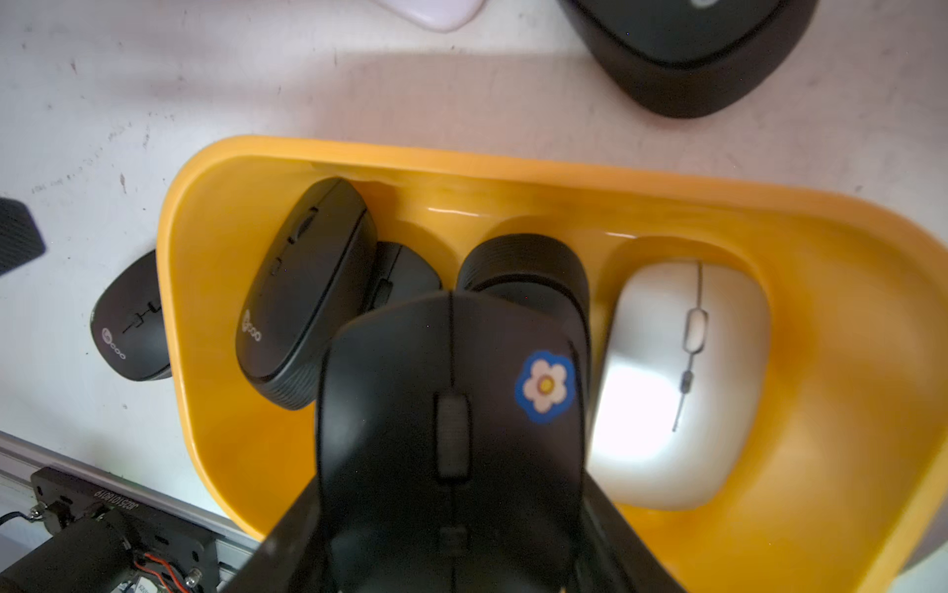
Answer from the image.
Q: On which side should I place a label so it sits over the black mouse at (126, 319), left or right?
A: Left
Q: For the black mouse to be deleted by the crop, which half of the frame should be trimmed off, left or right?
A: Left
